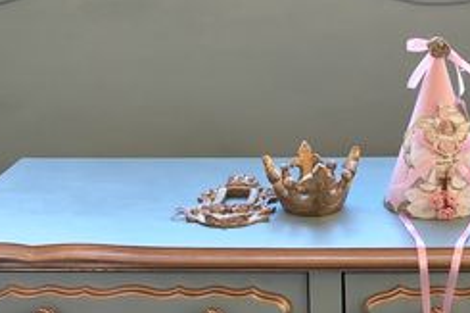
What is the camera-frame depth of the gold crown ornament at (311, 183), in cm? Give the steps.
Edges: (262, 160), (359, 160)
Actual size across the view ≈ 14.9 cm
Apparent size = 359 − 262 = 97 px
Focal length ≈ 920 px
Depth = focal length × actual size ÷ apparent size = 920 × 14.9 ÷ 97 = 141.3 cm
